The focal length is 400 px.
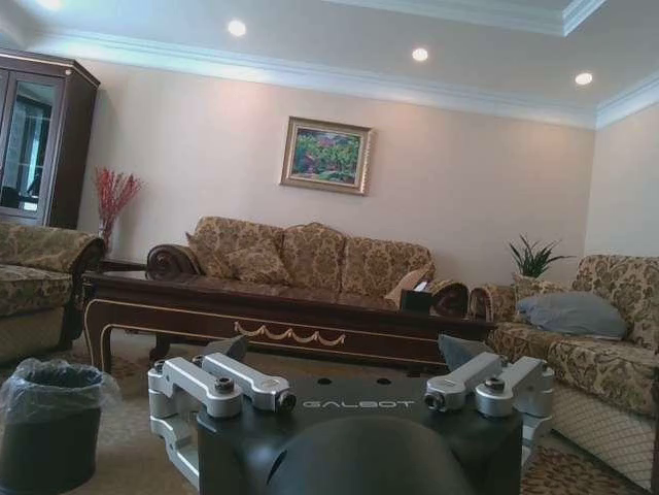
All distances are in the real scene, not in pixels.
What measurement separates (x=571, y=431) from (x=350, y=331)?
1030 millimetres

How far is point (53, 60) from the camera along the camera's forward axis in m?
3.218

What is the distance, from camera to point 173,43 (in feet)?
12.024

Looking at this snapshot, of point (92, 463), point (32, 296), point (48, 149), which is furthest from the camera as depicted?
point (48, 149)

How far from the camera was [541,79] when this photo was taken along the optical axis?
3.488m

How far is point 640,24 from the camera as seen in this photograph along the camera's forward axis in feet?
8.737

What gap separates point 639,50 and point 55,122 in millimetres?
4512

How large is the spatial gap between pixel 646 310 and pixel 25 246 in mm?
3283

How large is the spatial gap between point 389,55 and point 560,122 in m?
1.832

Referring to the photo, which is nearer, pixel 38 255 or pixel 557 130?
pixel 38 255

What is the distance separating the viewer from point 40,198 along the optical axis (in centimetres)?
321.2

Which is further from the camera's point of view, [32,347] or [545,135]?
[545,135]

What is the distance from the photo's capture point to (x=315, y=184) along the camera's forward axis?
3722 millimetres

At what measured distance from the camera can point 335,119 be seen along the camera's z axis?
3759 mm

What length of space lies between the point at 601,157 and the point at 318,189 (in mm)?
2665

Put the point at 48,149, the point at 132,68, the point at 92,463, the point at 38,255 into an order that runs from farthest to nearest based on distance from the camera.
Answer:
the point at 132,68, the point at 48,149, the point at 38,255, the point at 92,463

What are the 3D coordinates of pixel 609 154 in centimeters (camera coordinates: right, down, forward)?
(259.7, -87.6, 364.8)

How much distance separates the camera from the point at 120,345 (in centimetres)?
244.6

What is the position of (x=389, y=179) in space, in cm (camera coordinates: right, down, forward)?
(60.4, -65.3, 376.1)

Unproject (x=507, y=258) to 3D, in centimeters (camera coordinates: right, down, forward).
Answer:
(171.1, 7.8, 377.4)

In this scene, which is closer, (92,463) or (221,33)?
(92,463)

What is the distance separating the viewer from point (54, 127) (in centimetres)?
322.3

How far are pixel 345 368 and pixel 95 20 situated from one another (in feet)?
11.662
